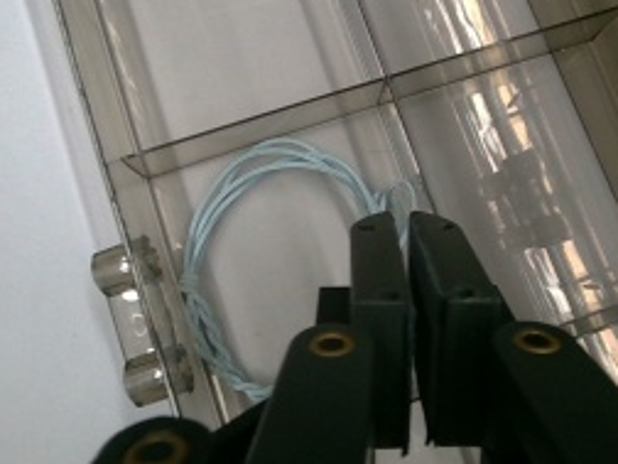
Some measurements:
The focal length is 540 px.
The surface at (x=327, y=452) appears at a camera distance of 50 mm.
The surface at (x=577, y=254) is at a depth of 140 mm.
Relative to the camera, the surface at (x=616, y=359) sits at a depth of 136 mm.
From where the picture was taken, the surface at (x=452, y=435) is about 73 mm away.
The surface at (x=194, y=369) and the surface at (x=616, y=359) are 110 mm apart.
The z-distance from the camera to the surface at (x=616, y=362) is 136 mm.
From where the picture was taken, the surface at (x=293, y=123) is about 144 mm away.
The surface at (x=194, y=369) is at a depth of 135 mm.
